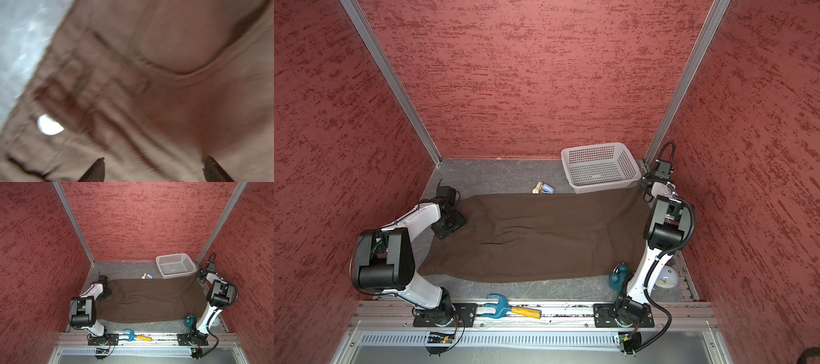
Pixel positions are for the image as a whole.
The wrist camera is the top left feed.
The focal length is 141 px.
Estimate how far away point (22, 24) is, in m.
0.104
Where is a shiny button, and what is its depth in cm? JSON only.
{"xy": [49, 127], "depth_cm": 11.7}
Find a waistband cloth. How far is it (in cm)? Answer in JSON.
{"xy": [172, 102], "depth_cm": 11.3}
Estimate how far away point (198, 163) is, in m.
0.120
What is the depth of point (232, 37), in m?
0.100
